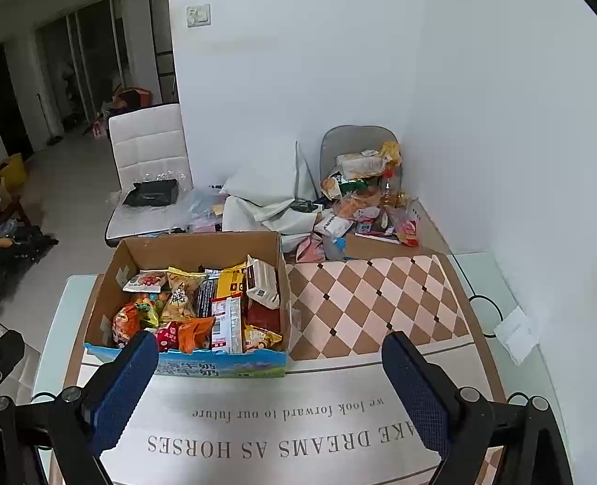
Input: Has the spot at pixel column 374, row 136 got more than 600 mm of space between it and the camera? Return a boolean.
Output: True
Input: What's farther from the viewpoint: the spot at pixel column 50, row 208 or the spot at pixel column 105, row 50?
Output: The spot at pixel column 105, row 50
Input: Give me the depth of the spot at pixel column 319, row 202. (in millimeters)
Output: Approximately 1242 mm
Input: Does the spot at pixel column 382, row 68 appear closer to the camera than the spot at pixel column 190, row 434 in this picture? Return a boolean.
Output: False
Input: How far is the spot at pixel column 396, row 29 from me, looking through this camera? (in millimeters)
Output: Approximately 853 mm
